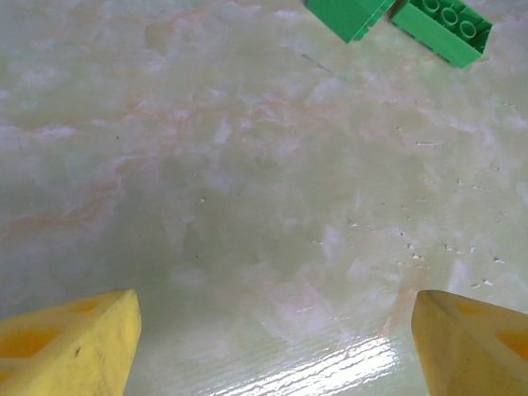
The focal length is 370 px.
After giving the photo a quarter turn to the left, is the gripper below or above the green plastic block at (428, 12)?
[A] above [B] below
B
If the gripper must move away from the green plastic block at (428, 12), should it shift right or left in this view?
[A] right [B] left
B
